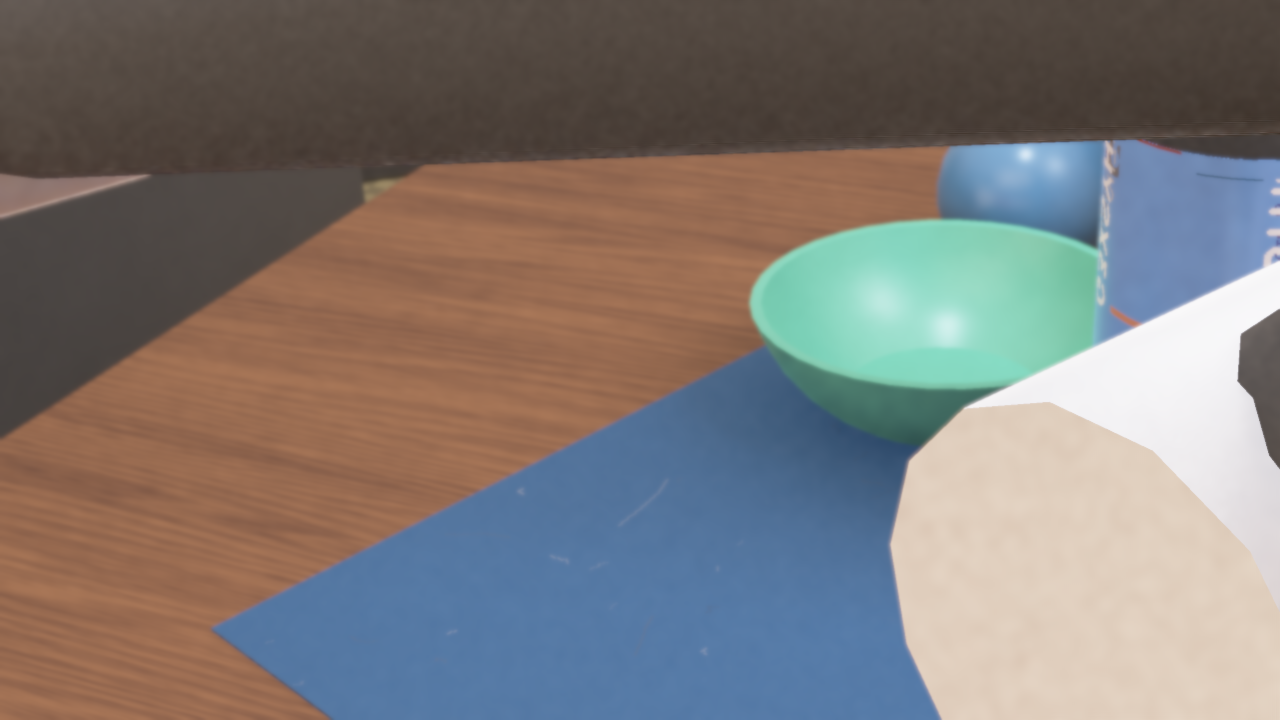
the bowl at column 924, row 318 z-depth (centimetres):
54.4
the surface at column 813, row 263 z-depth (centimetres):
53.6
the surface at column 995, row 333 z-depth (centimetres):
53.7
the surface at column 1168, row 519 z-depth (centimetres):
18.8
the surface at column 1169, row 156 z-depth (centimetres):
37.1
the surface at column 791, row 331 z-depth (centimetres):
52.1
